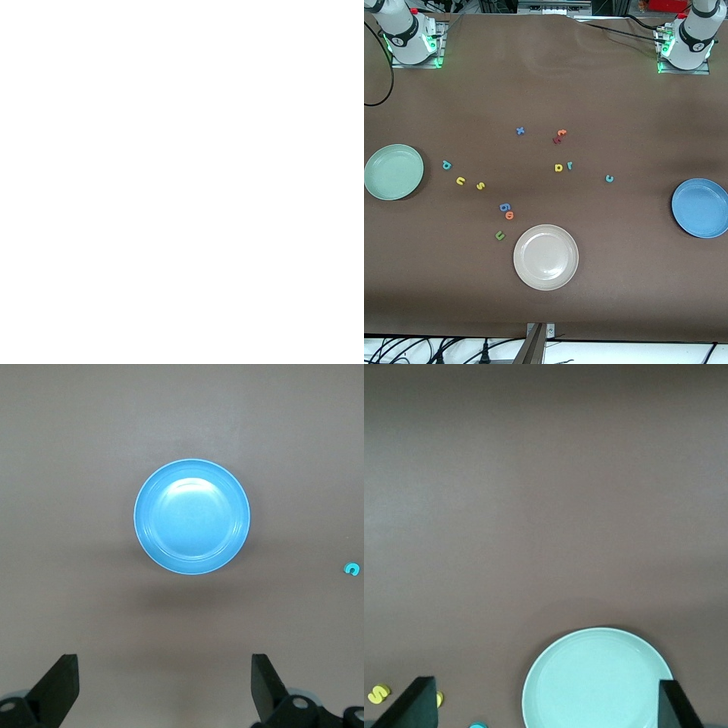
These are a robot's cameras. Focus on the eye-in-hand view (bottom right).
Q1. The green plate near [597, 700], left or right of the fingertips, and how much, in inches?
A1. right 1.7 in

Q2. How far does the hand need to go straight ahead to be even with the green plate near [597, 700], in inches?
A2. 12.5 in

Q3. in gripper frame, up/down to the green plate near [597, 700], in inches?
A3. down 7.0 in

